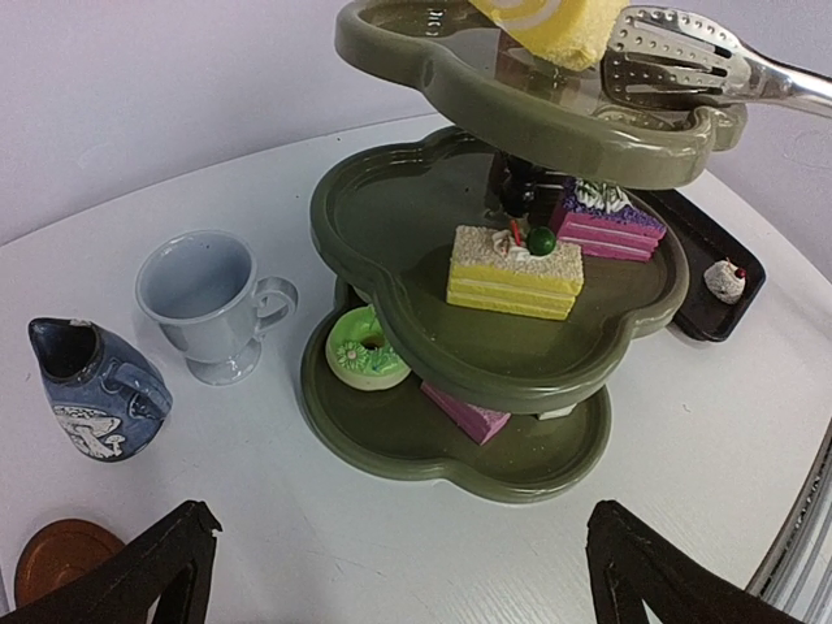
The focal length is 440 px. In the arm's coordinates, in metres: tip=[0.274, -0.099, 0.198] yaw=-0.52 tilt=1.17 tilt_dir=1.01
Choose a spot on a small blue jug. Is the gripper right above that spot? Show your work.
Small blue jug: at (108, 395)
Spot straight below the gripper: (373, 592)
Gap right in the picture ≈ -0.181 m
Gap up in the picture ≈ 0.092 m
Picture right, in the arm's axes = (cos(yaw), sin(yaw)) = (cos(-0.52), sin(-0.52)) = (0.868, -0.497)
Picture up, in the arm's axes = (-sin(yaw), cos(yaw)) = (0.497, 0.868)
Move = gap right × picture right + gap up × picture up = -0.181 × (0.868, -0.497) + 0.092 × (0.497, 0.868) = (-0.111, 0.170) m
Goal = tip + move = (0.274, -0.099) + (-0.111, 0.170) = (0.163, 0.071) m
Distance to move = √((-0.111)² + 0.170²) = 0.203 m
Lined up (within 0.02 m)? 0.203 ≥ 0.02, so no
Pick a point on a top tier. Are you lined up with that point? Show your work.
Top tier: at (544, 113)
Spot straight below the gripper: (373, 592)
Gap right in the picture ≈ 0.035 m
Gap up in the picture ≈ 0.095 m
Picture right, in the arm's axes = (cos(yaw), sin(yaw)) = (cos(-0.52), sin(-0.52)) = (0.868, -0.497)
Picture up, in the arm's axes = (-sin(yaw), cos(yaw)) = (0.497, 0.868)
Move = gap right × picture right + gap up × picture up = 0.035 × (0.868, -0.497) + 0.095 × (0.497, 0.868) = (0.078, 0.065) m
Goal = tip + move = (0.274, -0.099) + (0.078, 0.065) = (0.352, -0.034) m
Distance to move = √(0.078² + 0.065²) = 0.102 m
Lined up (within 0.02 m)? 0.102 ≥ 0.02, so no
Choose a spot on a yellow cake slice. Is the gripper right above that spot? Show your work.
Yellow cake slice: at (495, 276)
Spot straight below the gripper: (373, 592)
Gap right in the picture ≈ 0.048 m
Gap up in the picture ≈ 0.126 m
Picture right, in the arm's axes = (cos(yaw), sin(yaw)) = (cos(-0.52), sin(-0.52)) = (0.868, -0.497)
Picture up, in the arm's axes = (-sin(yaw), cos(yaw)) = (0.497, 0.868)
Move = gap right × picture right + gap up × picture up = 0.048 × (0.868, -0.497) + 0.126 × (0.497, 0.868) = (0.104, 0.086) m
Goal = tip + move = (0.274, -0.099) + (0.104, 0.086) = (0.378, -0.013) m
Distance to move = √(0.104² + 0.086²) = 0.135 m
Lined up (within 0.02 m)? 0.135 ≥ 0.02, so no
